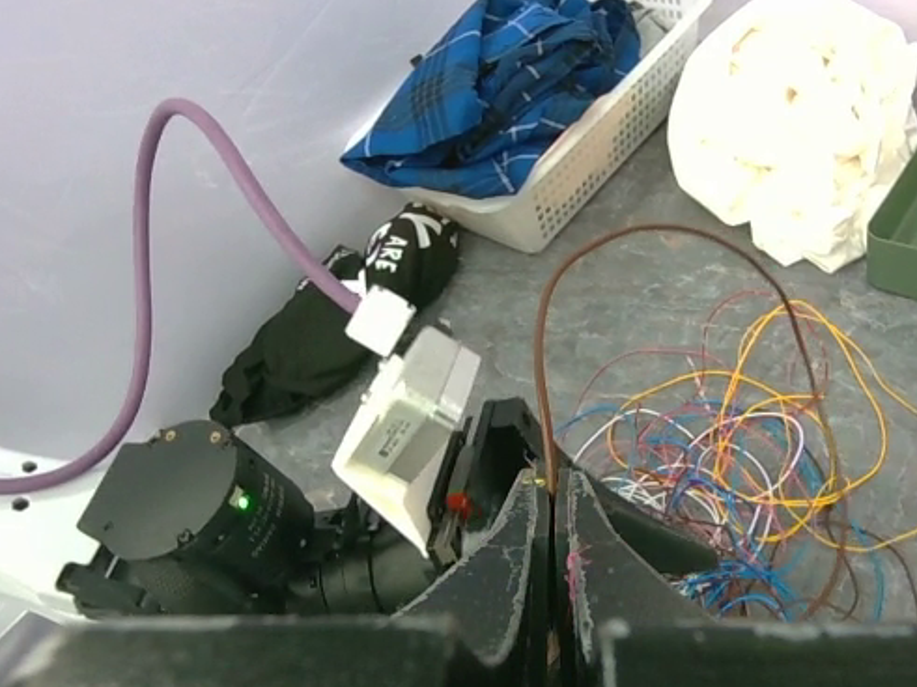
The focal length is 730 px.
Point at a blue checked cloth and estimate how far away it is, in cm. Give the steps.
Location: (533, 56)
Edges: (441, 42), (550, 144)
Size in the image = √((550 − 441)² + (144 − 42)²) = 149 px
Actual size ≈ 12.5 cm
Distance from the camera = focal length × actual size ÷ size in the image = 730 × 12.5 ÷ 149 = 61.2 cm
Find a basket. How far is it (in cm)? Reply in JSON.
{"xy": [523, 221], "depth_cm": 67.4}
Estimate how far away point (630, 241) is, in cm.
69.8
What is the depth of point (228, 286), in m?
0.742
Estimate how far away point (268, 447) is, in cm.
69.1
